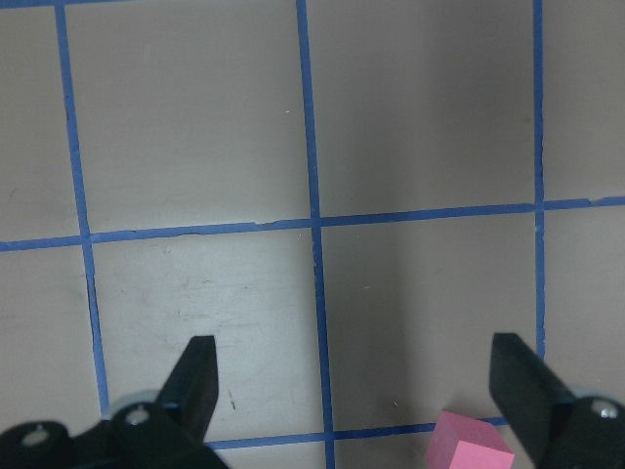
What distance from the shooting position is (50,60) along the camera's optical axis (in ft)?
1.470

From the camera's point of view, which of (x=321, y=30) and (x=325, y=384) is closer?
(x=321, y=30)

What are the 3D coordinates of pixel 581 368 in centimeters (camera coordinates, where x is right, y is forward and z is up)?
(29.0, 50.7, -15.1)

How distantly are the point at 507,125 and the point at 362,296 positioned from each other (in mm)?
234

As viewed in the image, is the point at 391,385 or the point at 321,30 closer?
the point at 321,30

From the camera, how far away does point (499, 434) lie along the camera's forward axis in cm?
51.3

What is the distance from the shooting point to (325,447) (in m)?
0.504

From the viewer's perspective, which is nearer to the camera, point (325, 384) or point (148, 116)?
point (148, 116)

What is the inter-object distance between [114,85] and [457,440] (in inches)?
19.21

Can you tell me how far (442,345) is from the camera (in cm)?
49.7

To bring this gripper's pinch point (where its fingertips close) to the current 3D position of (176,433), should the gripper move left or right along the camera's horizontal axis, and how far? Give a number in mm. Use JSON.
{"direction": "left", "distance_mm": 41}

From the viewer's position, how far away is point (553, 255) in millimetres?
491

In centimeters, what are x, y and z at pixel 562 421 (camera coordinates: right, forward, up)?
(5.5, 10.3, -4.3)

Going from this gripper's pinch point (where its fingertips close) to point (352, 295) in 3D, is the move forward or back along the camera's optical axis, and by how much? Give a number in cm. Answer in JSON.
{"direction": "forward", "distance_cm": 32.8}

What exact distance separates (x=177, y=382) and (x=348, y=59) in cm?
41.1

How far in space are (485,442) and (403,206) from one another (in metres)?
0.251

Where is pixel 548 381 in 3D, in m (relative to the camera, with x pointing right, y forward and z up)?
(0.056, 0.112, -0.037)

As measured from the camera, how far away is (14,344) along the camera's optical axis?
1.565 feet

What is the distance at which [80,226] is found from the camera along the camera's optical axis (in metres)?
0.467

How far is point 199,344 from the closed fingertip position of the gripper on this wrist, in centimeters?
5.3

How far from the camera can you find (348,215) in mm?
478

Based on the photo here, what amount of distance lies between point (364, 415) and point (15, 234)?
0.414m

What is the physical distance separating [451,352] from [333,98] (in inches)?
11.78

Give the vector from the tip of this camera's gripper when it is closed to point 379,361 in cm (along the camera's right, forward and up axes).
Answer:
(5.2, 33.7, -10.1)

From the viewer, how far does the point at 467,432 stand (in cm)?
46.6
